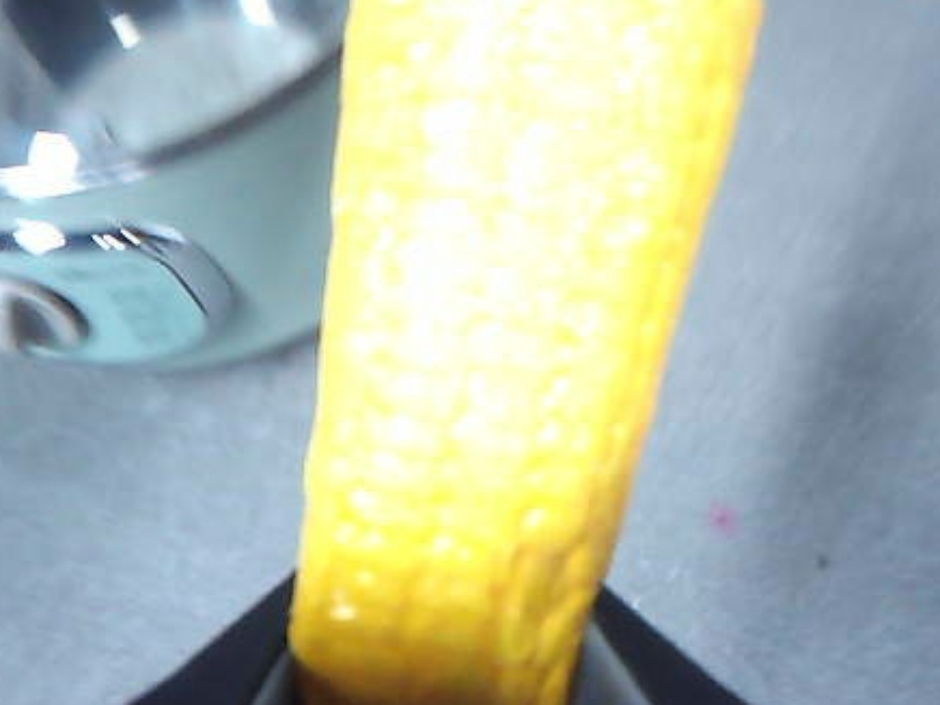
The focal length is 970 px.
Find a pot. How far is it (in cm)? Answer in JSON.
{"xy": [108, 210], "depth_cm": 27.6}
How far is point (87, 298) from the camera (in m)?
0.307
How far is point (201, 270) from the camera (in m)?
0.305
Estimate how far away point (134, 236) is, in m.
0.285
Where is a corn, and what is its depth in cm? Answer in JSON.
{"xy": [499, 363], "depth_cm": 10.5}
